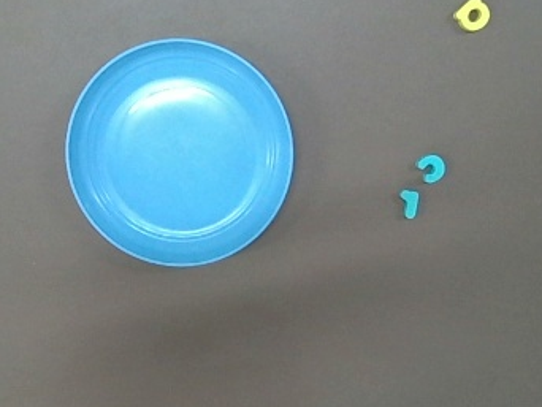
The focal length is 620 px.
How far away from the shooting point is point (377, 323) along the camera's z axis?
596mm

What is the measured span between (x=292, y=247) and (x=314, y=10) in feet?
0.69

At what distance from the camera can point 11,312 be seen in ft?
1.85

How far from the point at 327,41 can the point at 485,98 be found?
150mm

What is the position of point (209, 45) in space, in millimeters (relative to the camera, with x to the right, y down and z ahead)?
(-52, -132, 514)

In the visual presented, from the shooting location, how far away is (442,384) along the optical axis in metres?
0.61

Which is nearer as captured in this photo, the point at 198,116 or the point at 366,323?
the point at 198,116

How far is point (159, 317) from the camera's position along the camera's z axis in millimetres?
576

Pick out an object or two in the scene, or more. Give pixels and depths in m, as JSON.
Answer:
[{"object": "empty blue plate", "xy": [179, 151], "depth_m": 0.547}]

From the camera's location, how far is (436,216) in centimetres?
58.3

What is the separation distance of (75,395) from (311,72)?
38.1cm

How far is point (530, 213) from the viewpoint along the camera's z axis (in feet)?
1.94

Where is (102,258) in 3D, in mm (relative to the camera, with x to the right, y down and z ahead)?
(-159, 52, 562)

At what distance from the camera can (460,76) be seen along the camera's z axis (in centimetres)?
56.4

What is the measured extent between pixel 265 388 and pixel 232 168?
21.9 cm

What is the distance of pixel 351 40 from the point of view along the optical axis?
55.0cm

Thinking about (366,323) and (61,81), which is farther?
(366,323)

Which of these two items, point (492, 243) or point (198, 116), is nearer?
point (198, 116)
